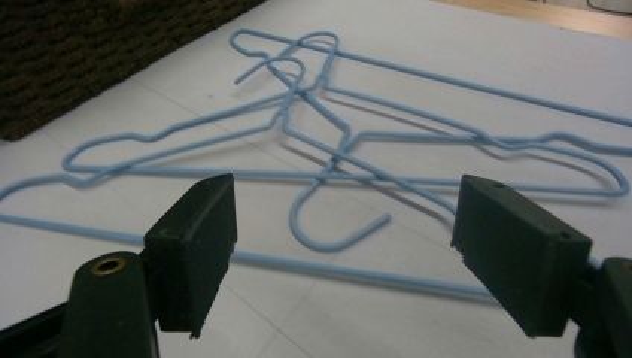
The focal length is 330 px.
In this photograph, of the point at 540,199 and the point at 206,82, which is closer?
the point at 540,199

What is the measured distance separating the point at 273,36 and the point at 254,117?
0.429ft

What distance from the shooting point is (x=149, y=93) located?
1.022ft

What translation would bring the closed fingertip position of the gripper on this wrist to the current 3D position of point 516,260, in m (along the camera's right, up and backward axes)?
(0.038, -0.012, 0.038)

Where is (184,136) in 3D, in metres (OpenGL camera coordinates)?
(-0.109, 0.035, -0.270)

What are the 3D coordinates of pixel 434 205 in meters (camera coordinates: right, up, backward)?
(0.077, -0.017, -0.209)

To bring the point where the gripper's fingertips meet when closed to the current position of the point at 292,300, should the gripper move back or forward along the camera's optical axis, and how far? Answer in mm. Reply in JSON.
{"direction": "forward", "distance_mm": 66}

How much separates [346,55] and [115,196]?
240 millimetres

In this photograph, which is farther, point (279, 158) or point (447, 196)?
point (279, 158)

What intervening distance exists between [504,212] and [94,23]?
1.153 feet

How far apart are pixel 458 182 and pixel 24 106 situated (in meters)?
0.354

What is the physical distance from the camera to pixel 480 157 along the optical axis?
0.231 metres

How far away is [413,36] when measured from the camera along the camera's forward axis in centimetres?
33.9

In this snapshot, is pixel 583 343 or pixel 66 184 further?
pixel 66 184

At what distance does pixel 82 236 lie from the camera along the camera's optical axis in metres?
0.214

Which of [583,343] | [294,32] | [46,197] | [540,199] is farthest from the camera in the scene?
[294,32]

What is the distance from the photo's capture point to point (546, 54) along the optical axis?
11.91 inches

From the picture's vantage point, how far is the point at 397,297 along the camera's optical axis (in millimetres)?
174

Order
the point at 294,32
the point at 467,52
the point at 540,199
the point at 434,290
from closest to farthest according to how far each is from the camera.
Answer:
the point at 434,290, the point at 540,199, the point at 467,52, the point at 294,32

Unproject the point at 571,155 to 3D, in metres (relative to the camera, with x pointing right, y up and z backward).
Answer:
(0.179, 0.016, -0.225)

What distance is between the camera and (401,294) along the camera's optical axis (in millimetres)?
175

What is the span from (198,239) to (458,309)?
149 mm

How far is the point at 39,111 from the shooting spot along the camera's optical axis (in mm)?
283

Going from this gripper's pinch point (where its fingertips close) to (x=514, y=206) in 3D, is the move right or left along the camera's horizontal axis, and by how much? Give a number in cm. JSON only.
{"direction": "right", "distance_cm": 4.0}

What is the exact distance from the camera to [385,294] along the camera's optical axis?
0.176 m

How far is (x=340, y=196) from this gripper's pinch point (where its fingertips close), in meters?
0.107

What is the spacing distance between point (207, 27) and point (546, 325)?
408mm
